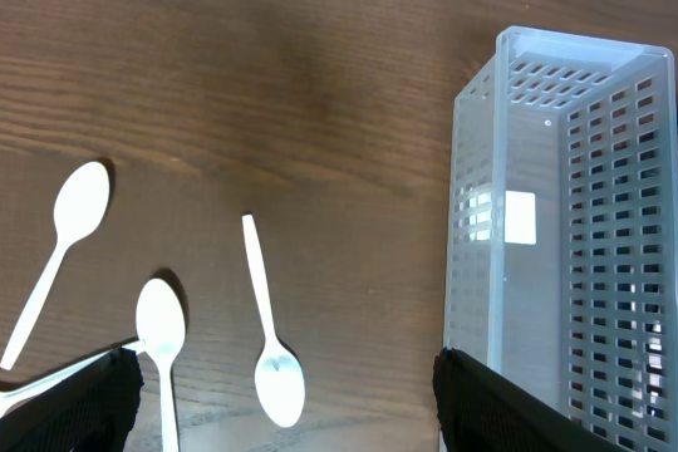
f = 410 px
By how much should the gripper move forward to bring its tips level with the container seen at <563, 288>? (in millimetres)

220

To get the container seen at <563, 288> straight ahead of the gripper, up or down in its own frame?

down

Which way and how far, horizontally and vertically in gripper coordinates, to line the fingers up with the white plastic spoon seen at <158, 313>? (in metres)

left 0.095, down 0.124

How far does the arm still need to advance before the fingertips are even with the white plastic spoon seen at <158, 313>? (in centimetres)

18.0

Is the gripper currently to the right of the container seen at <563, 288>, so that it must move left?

nope

